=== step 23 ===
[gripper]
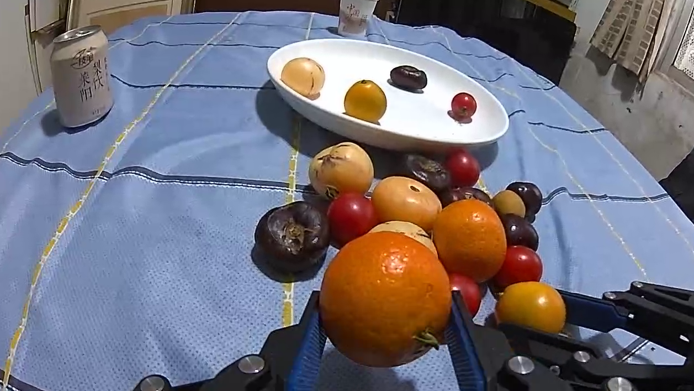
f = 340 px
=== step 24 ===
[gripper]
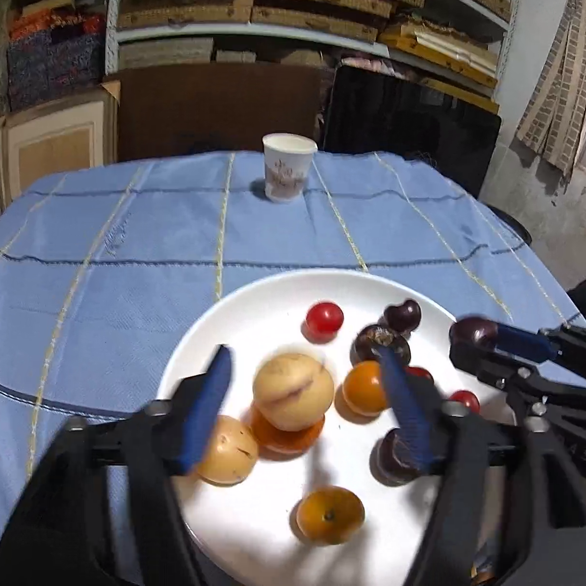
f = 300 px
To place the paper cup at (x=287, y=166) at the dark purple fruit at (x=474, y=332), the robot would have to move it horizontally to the right in the image.
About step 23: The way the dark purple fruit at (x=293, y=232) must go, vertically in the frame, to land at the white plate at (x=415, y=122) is up.
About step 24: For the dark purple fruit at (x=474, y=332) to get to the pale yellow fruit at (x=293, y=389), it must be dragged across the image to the left.
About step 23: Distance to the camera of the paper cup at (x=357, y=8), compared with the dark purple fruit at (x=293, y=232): farther.
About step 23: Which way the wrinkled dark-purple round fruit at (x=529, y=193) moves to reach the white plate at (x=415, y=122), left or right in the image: left.
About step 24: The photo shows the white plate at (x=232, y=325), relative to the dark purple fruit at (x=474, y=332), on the left.
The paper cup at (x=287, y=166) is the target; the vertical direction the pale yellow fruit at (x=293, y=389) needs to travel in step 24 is up.
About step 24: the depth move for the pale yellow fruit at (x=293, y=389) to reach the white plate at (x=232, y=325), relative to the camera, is farther
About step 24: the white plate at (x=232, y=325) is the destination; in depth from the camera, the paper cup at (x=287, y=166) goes closer
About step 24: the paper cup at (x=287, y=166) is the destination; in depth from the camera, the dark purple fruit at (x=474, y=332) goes farther
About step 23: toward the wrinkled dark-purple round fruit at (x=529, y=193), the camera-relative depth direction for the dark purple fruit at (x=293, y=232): farther
